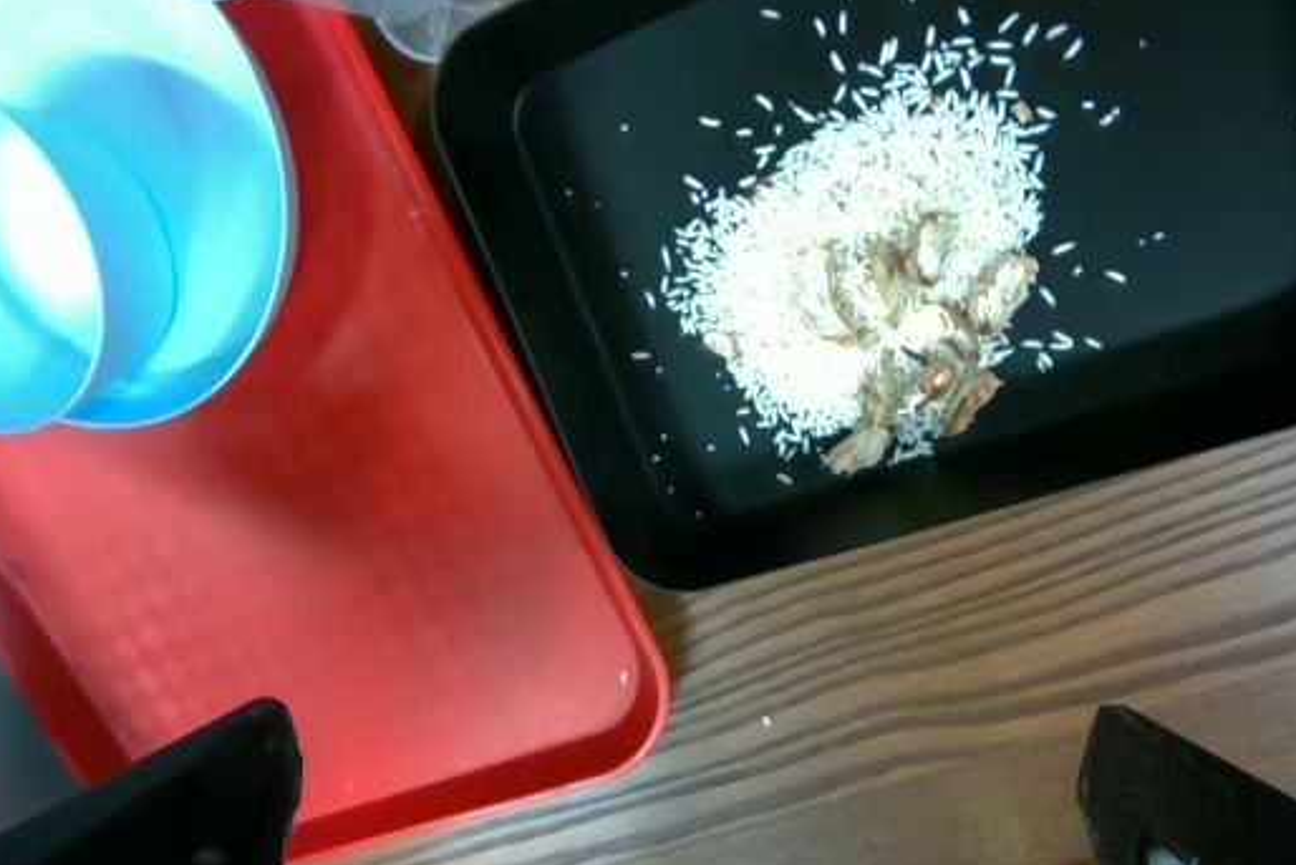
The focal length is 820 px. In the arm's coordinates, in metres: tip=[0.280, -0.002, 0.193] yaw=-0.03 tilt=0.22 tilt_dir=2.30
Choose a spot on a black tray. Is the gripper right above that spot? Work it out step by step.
Black tray: at (1277, 321)
Where the gripper would land: (777, 389)
Gap right in the picture ~ 0.155 m
Gap up in the picture ~ 0.029 m
Picture right, in the arm's axes = (cos(yaw), sin(yaw)) = (cos(-0.03), sin(-0.03)) = (1.000, -0.030)
Picture up, in the arm's axes = (-sin(yaw), cos(yaw)) = (0.030, 1.000)
Move = gap right * picture right + gap up * picture up = 0.155 * (1.000, -0.030) + 0.029 * (0.030, 1.000) = (0.156, 0.024) m
New position = tip + move = (0.280, -0.002) + (0.156, 0.024) = (0.436, 0.022) m
Length of the move = sqrt(0.156**2 + 0.024**2) = 0.158 m
Lined up (within 0.02 m)? 0.158 >= 0.02, so no
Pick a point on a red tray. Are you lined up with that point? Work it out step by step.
Red tray: at (324, 545)
Where the gripper would land: (777, 389)
Gap right in the picture ~ -0.186 m
Gap up in the picture ~ -0.076 m
Picture right, in the arm's axes = (cos(yaw), sin(yaw)) = (cos(-0.03), sin(-0.03)) = (1.000, -0.030)
Picture up, in the arm's axes = (-sin(yaw), cos(yaw)) = (0.030, 1.000)
Move = gap right * picture right + gap up * picture up = -0.186 * (1.000, -0.030) + (-0.076) * (0.030, 1.000) = (-0.188, -0.070) m
New position = tip + move = (0.280, -0.002) + (-0.188, -0.070) = (0.092, -0.072) m
Length of the move = sqrt((-0.188)**2 + (-0.070)**2) = 0.201 m
Lined up (within 0.02 m)? 0.201 >= 0.02, so no
